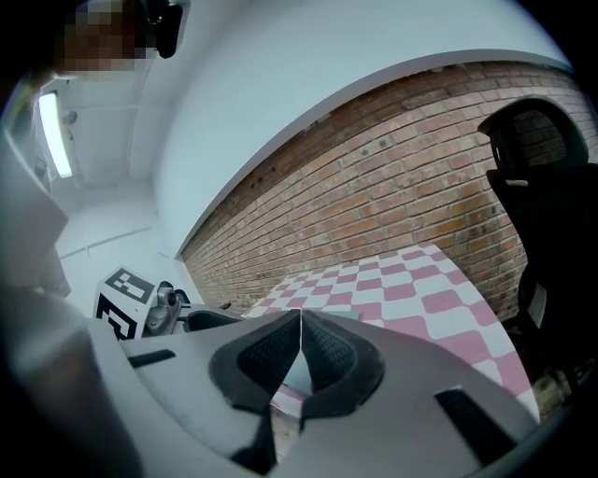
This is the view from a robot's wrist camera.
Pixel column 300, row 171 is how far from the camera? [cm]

It's about 67.3 cm away.

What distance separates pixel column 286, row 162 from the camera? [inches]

Depth: 27.4 in.

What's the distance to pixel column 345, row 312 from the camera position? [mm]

Its depth is about 343 mm.

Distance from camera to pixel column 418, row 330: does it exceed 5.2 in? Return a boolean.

true

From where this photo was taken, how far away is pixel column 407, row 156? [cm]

Maybe 43.3 cm.

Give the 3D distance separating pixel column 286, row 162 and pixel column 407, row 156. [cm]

~56.9 cm

